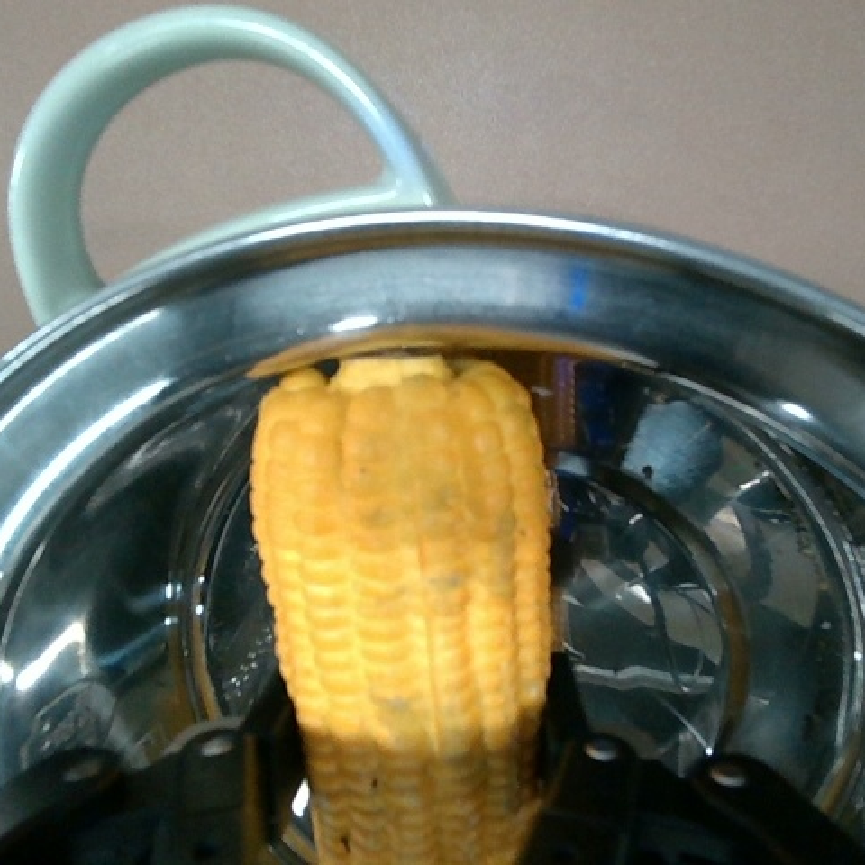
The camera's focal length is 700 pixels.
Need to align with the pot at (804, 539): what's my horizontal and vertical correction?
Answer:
Right: 87 mm, then up: 35 mm.
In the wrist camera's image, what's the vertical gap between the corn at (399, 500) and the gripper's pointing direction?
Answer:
Up: 56 mm.
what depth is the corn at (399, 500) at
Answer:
105 mm.
